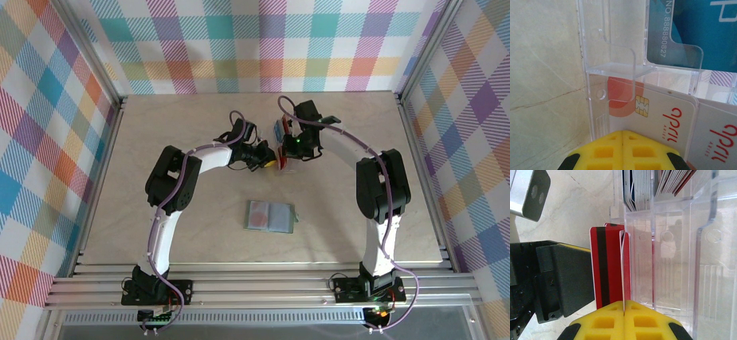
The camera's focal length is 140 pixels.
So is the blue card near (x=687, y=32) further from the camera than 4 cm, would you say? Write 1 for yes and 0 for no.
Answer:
1
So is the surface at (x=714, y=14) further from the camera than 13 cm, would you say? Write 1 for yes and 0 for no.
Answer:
0
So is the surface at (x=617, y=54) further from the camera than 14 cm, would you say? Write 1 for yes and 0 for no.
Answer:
0
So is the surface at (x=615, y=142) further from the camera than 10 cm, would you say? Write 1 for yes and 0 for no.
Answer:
0
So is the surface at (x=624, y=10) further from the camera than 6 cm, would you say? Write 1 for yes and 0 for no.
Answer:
1
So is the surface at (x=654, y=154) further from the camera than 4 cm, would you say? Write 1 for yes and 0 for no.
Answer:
1
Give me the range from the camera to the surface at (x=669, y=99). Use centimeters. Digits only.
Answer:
6.9
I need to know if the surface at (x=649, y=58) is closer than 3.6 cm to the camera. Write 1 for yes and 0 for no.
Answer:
0
